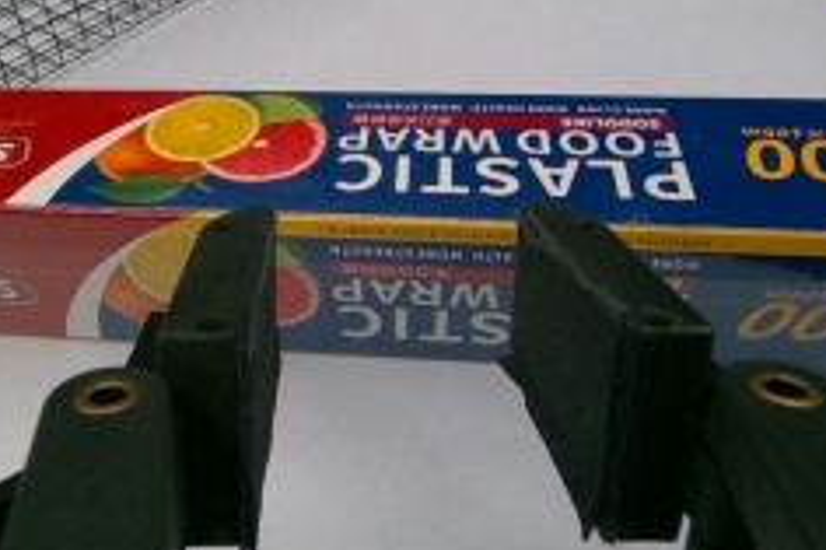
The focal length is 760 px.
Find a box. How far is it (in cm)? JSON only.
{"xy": [1, 208], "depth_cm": 18.9}
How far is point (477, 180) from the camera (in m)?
0.18
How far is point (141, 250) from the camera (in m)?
0.19
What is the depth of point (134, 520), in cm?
5.3
